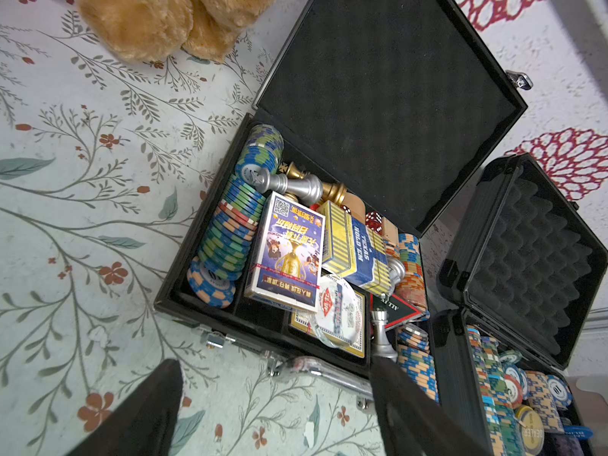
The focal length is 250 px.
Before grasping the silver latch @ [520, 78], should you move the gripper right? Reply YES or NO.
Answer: YES
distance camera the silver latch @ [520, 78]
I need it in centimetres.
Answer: 30.2 cm
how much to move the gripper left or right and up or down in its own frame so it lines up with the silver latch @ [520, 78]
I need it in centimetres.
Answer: right by 28.1 cm / up by 9.8 cm
